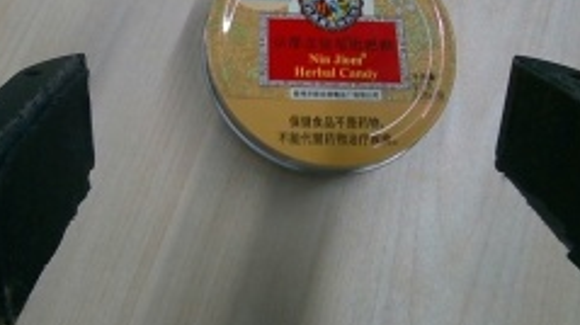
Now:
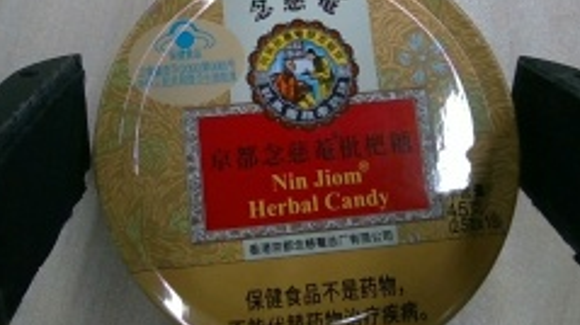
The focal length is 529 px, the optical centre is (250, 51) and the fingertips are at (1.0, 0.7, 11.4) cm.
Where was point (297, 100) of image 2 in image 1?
[326, 15]
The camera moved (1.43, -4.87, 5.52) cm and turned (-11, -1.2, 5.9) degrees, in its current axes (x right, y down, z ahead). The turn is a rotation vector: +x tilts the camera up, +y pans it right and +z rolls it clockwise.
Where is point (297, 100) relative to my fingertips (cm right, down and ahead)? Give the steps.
In image 1: (326, 15)
Lens distortion: small
With the camera's turn undone = (326, 15) rotated by (11, 1.2, -5.9) degrees = (331, -98)
Shift in y = -98 - 100 = -198 px
Pixels from centre = -98 - 51 = -149 px
Depth = (focal length * move down - pixels from centre * move ahead) / shift = (529 * (-4.87) - (-149) * 5.52) / (-198) = (-2576.23 - (-822.48)) / (-198) = -1753.75 / (-198) = 8.9 cm
Right of the camera = (x - centre x) * depth / focal length = (297 - 250) * 8.9 / 529 = 0.8 cm
Down from the camera = (y - centre y) * depth / focal length = (100 - 51) * 8.9 / 529 = 0.8 cm
Offset = (right, down, depth) - fingertips = (0.8, 0.8, 8.9) - (1.0, 0.7, 11.4) = (-0.2, 0.1, -2.5) cm
Between the fingers? yes
